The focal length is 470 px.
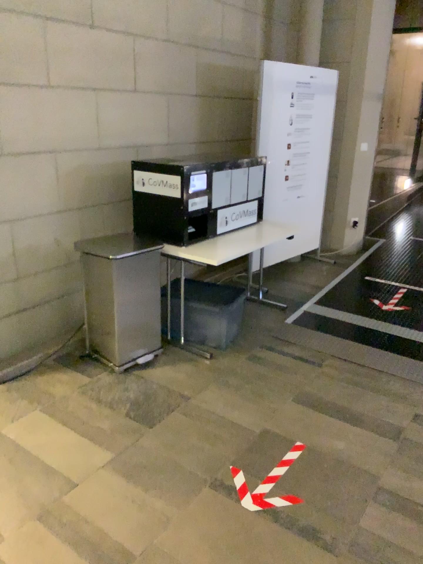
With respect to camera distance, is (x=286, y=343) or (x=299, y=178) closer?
(x=286, y=343)

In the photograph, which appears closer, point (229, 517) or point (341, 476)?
point (229, 517)

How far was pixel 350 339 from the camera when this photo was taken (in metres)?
3.40

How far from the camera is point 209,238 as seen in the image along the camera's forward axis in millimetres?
3242

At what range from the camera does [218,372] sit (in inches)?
116

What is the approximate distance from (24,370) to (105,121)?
5.90 ft

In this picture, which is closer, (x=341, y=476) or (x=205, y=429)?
(x=341, y=476)

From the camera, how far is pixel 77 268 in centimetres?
341

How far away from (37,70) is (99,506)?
96.2 inches

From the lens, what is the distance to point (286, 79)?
13.7 ft

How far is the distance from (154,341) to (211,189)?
43.7 inches

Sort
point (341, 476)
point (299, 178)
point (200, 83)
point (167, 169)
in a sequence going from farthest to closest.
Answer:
1. point (299, 178)
2. point (200, 83)
3. point (167, 169)
4. point (341, 476)

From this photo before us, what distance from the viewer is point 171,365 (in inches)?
119

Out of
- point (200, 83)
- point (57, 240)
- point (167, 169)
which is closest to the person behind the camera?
point (167, 169)

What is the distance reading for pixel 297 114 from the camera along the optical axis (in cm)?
431

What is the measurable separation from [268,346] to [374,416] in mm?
944

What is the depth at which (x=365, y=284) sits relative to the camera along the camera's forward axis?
4273mm

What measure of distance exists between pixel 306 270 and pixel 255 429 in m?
2.59

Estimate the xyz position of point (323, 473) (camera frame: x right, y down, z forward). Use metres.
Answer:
(0.51, 0.89, 2.13)

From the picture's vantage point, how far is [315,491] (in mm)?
2033

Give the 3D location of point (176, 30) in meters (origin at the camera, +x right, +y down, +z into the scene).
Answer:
(-0.28, -1.97, 3.80)

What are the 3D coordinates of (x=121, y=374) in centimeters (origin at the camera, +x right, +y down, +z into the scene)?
(-55, 61, 289)

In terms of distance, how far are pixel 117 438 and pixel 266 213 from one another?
2855 millimetres
